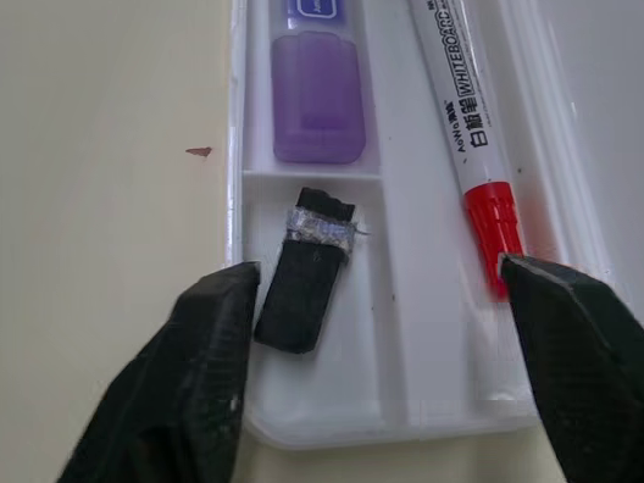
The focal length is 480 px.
What depth would a depth sensor at the camera report for the surface at (439, 377), in m? Answer in JSON.
Answer: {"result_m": 0.129}
What's the length of the vector from the surface at (304, 264) to the surface at (442, 450), in m? Answer in JSON.
Answer: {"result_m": 0.062}
Which is farther from the spot the photo was taken from, the surface at (304, 264) or the surface at (362, 234)? Answer in JSON.
Answer: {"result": "surface at (362, 234)"}
Which one is more distant from the lens: the surface at (500, 131) or the surface at (392, 315)? Answer in JSON.
Answer: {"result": "surface at (500, 131)"}
